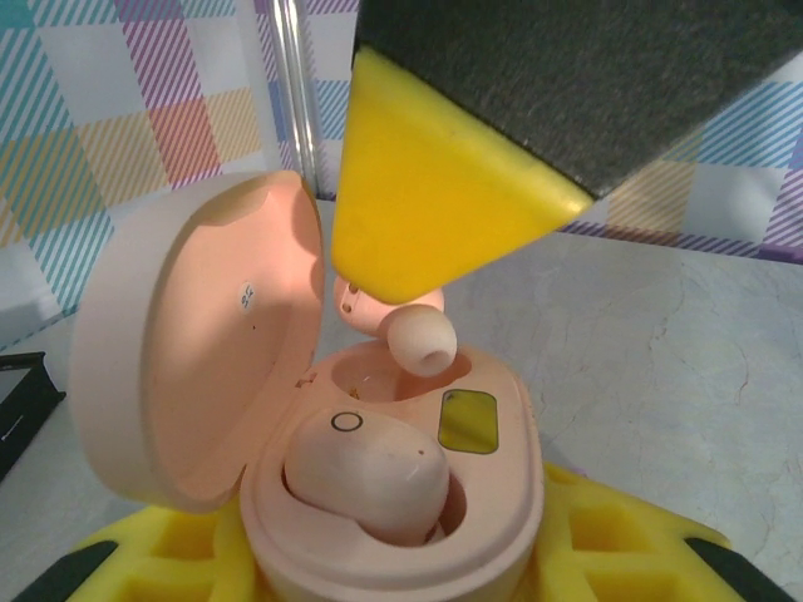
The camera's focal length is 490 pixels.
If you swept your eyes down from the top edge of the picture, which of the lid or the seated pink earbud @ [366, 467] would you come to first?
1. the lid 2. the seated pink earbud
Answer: 1
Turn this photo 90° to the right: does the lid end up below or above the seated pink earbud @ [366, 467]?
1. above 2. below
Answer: 1
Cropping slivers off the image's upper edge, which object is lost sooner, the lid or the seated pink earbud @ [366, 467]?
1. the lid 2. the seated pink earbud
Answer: 1
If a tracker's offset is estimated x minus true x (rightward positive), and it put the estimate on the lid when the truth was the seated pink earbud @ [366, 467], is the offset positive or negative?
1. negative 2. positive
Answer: 1
